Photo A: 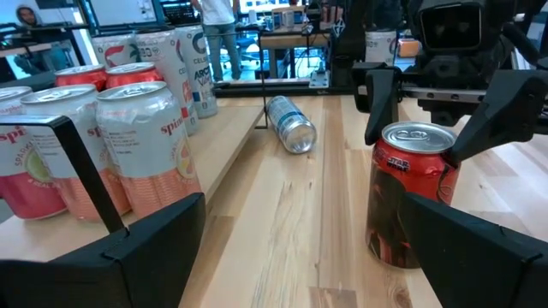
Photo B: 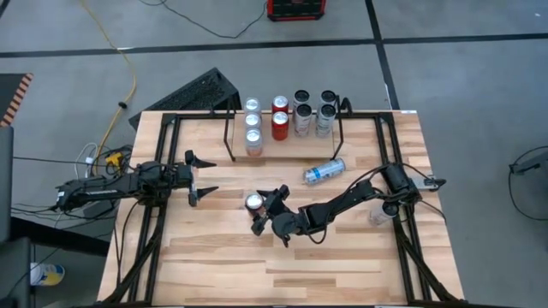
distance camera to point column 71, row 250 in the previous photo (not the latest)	25 cm
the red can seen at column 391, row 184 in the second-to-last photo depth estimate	22 cm
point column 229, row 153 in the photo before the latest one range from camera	39 cm
